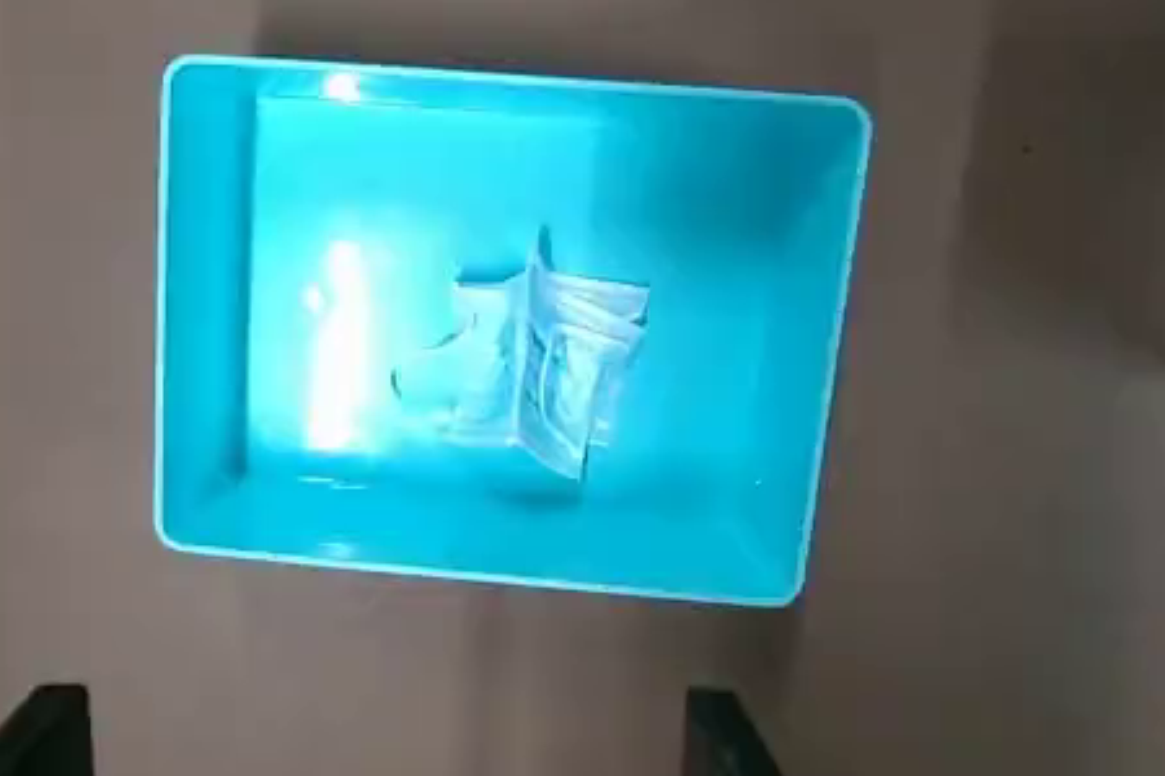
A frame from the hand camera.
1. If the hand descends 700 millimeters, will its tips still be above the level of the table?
Nope
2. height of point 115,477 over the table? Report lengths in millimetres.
About 0 millimeters
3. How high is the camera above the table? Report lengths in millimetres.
About 571 millimeters
